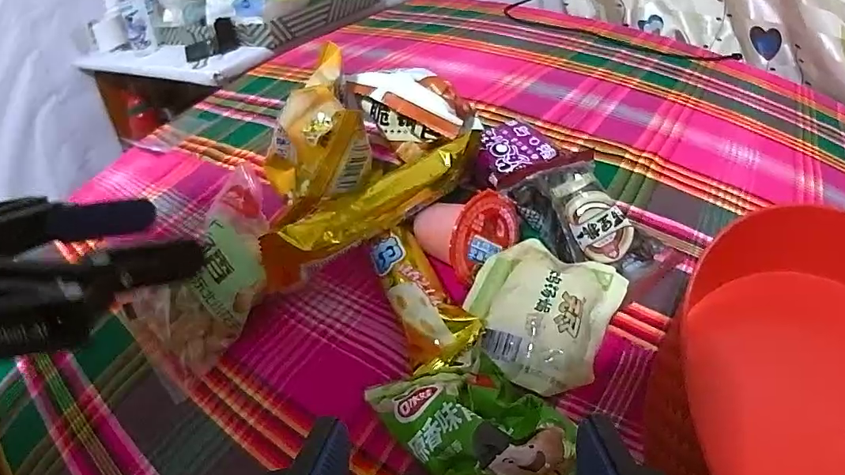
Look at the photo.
Pulled directly away from the camera, would the gold foil wrapper lead the way ahead of the green pea packet near x=493, y=461?
yes
A robot reported the green pea packet near x=493, y=461 as the less distant object compared with the gold foil wrapper. Was that report accurate?
yes
Sweeping the gripper from the image's left edge toward its right edge, which object does it meet first, the gold foil wrapper or the pale green pouch?
the gold foil wrapper
Would panning the wrist camera slightly left bring the dark striped packet near x=586, y=220 nearer the image centre?
no
To separate the gold foil wrapper from the dark striped packet near x=586, y=220 by inserting the gripper between them, on which side of the gold foil wrapper does it enter in the image, left or right?
right
